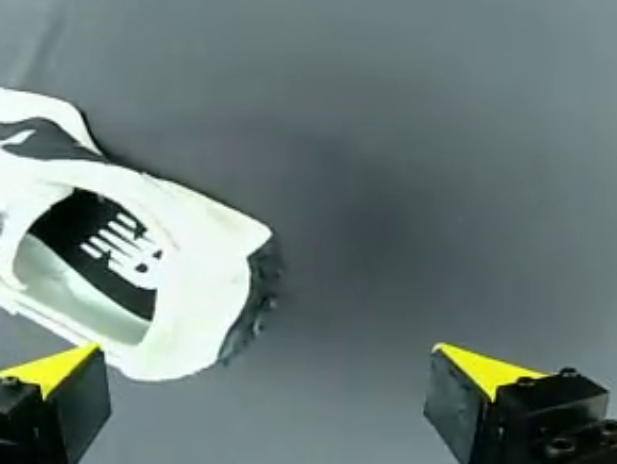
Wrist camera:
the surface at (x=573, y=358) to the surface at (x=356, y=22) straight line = 251 mm
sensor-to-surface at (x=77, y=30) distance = 265 mm
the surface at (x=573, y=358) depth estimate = 241 mm
